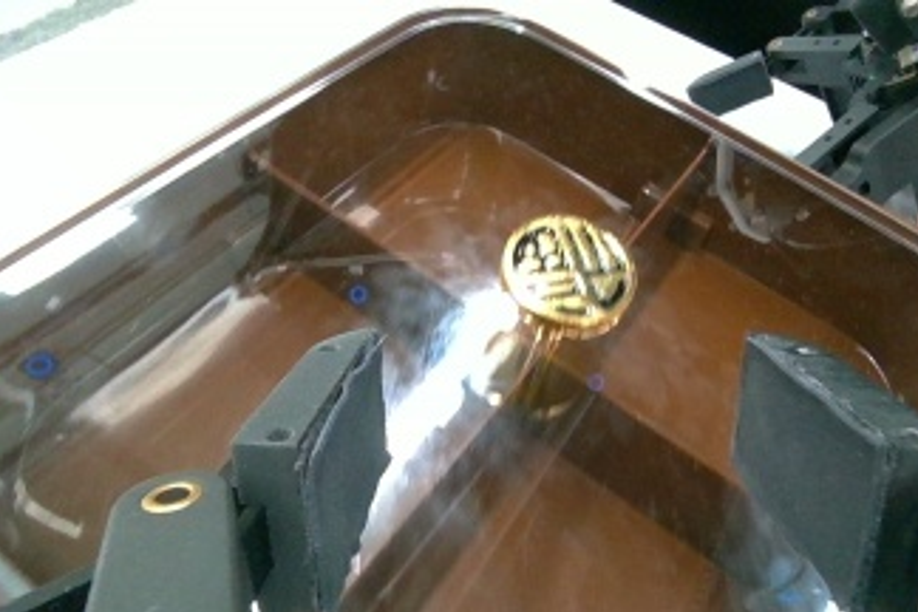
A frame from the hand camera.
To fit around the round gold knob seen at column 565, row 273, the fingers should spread 3.2 cm.
